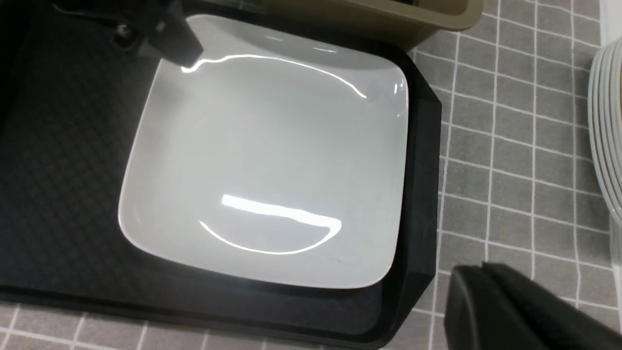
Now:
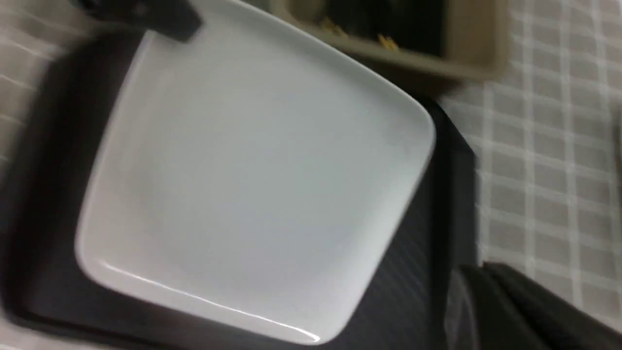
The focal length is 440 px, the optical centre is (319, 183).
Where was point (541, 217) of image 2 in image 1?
[505, 168]
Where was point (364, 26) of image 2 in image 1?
out of view
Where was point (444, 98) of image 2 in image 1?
[414, 49]
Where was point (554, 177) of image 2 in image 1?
[519, 128]
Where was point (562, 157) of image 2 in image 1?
[528, 108]
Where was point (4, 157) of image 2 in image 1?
out of view
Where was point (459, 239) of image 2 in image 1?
[425, 191]
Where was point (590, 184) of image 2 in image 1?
[554, 135]
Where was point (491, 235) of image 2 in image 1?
[456, 186]
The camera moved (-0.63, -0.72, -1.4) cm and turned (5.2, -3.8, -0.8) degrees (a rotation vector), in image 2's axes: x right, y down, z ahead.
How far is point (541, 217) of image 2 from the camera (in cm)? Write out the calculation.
Match in image 1: (505, 168)
Lens distortion: small
With the camera's turn undone = (505, 168) rotated by (-5.2, 3.8, 0.8) degrees = (541, 211)
Shift in y = 211 - 217 = -6 px, too small to triangulate
Depth ≈ 47.0 cm
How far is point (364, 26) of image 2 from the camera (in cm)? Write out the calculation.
Match in image 1: out of view, so can't triangulate
Depth ≈ 51.5 cm
